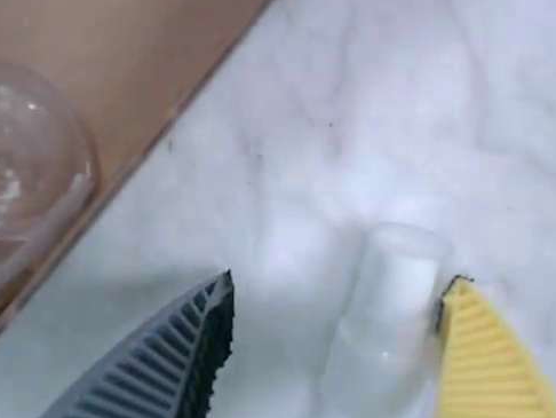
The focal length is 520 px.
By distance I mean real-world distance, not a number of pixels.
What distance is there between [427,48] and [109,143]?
73 mm

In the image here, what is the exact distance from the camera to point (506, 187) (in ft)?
0.395

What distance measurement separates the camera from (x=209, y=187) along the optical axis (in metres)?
0.124

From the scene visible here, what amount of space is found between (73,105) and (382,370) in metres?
0.097

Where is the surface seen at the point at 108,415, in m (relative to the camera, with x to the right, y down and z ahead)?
(-0.028, 0.034, 0.084)

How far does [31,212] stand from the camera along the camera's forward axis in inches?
4.87

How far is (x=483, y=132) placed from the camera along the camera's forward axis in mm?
116

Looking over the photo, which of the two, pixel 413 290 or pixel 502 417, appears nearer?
pixel 502 417

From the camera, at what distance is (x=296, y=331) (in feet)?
0.449

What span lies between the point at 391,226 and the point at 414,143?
20 mm

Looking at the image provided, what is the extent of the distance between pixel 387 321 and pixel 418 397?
0.027 meters

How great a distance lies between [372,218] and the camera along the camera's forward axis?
12.5 cm

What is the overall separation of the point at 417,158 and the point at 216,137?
0.046m

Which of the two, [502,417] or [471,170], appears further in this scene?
[471,170]

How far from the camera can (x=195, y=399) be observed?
0.093 m

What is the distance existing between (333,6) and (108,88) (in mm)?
52

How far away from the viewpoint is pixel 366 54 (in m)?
0.112

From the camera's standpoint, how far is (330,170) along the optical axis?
12.2 centimetres

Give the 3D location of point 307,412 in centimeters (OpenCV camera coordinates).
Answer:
(0.8, 5.8, 14.7)

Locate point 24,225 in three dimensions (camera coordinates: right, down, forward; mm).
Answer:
(-61, 4, 125)
